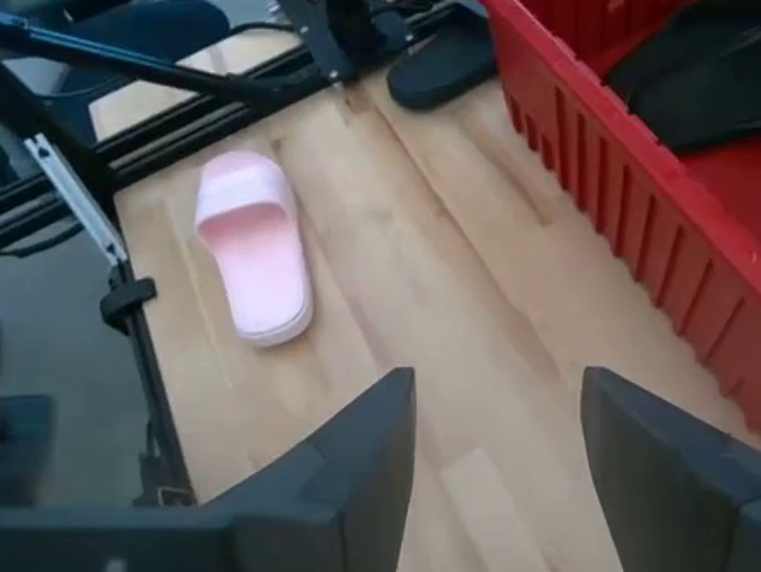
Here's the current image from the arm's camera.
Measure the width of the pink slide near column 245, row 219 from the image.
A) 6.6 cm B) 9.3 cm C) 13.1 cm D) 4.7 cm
B) 9.3 cm
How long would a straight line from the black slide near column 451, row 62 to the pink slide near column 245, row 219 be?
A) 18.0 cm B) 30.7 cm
B) 30.7 cm
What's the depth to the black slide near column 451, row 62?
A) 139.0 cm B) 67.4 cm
B) 67.4 cm
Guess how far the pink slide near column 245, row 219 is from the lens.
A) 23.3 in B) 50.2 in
A) 23.3 in
